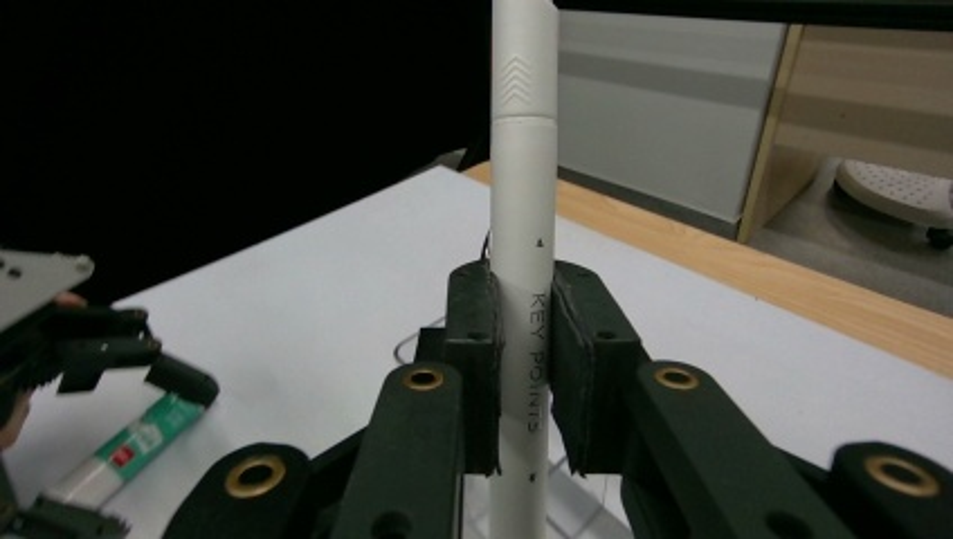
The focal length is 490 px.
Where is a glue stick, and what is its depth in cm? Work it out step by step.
Location: (106, 470)
Opposite edges: (112, 439), (138, 470)
Apparent size = sqrt((138 - 112)^2 + (470 - 439)^2) = 40 px
True size ≈ 2.4 cm
Distance from the camera = focal length * true size / apparent size = 490 * 2.4 / 40 = 29.4 cm
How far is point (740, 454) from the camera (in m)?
0.052
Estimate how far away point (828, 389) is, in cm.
30.7
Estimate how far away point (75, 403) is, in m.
0.353
